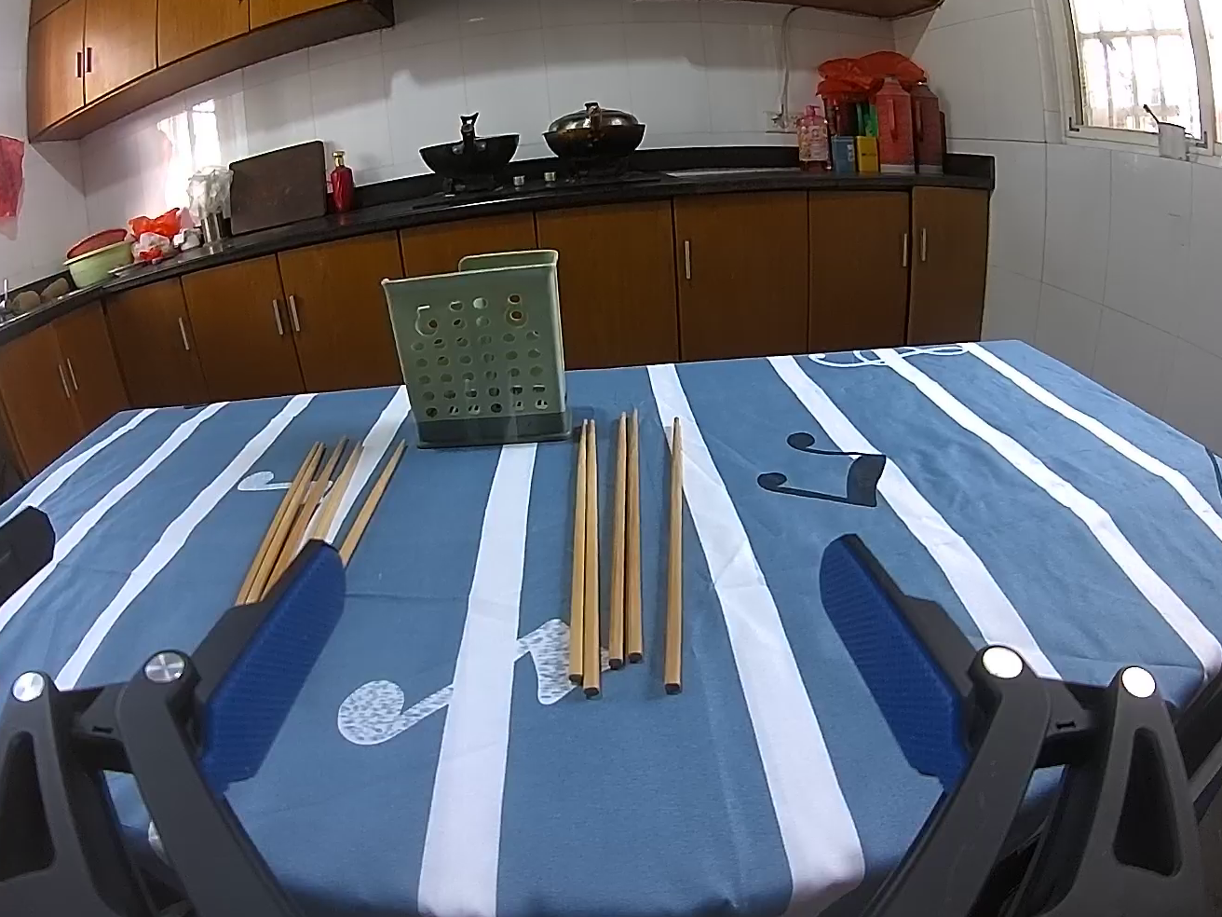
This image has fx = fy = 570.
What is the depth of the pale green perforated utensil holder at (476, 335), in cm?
44.1
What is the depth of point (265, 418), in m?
0.54
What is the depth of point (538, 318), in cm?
41.6
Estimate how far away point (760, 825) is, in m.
0.15
